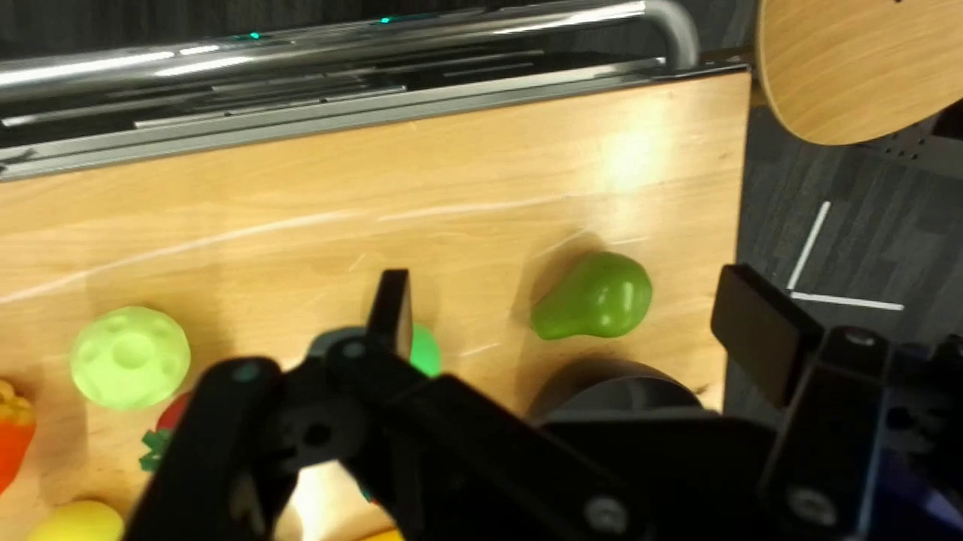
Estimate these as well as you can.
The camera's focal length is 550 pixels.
Suppose the green ball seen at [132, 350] stays put and the green avocado gets nudged away from it. Seen from the camera, does the green avocado slide right or left?
A. right
B. left
=> A
If you subtract the horizontal image position of the green ball from that of the green avocado, measured from the left edge, is the result positive?
A. yes
B. no
=> A
